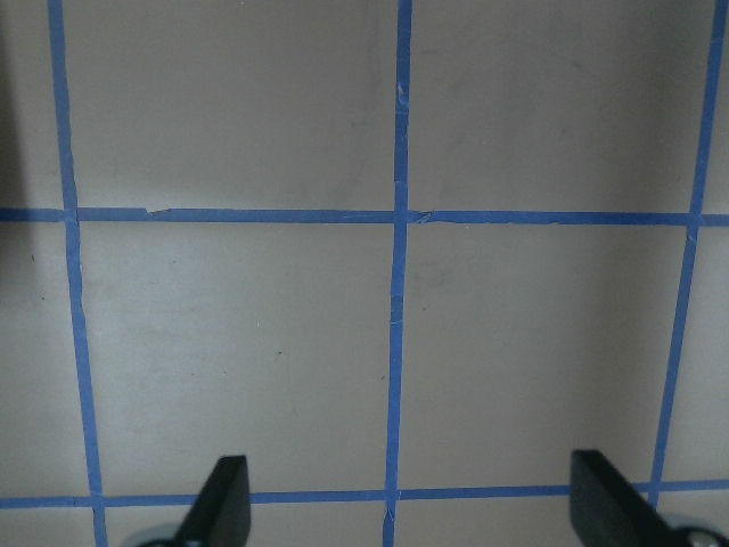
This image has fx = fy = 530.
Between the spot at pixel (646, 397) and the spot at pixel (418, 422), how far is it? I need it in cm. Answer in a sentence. From the spot at pixel (418, 422) to the spot at pixel (646, 397) it is 19.9 cm.
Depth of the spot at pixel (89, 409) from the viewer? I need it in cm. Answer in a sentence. The spot at pixel (89, 409) has a depth from the camera of 42.5 cm.
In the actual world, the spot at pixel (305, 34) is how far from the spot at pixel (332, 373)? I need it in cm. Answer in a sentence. The straight-line distance between the spot at pixel (305, 34) and the spot at pixel (332, 373) is 25.8 cm.
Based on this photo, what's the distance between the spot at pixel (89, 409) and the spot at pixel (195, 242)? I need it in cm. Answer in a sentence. The segment joining the spot at pixel (89, 409) and the spot at pixel (195, 242) has a length of 16.4 cm.
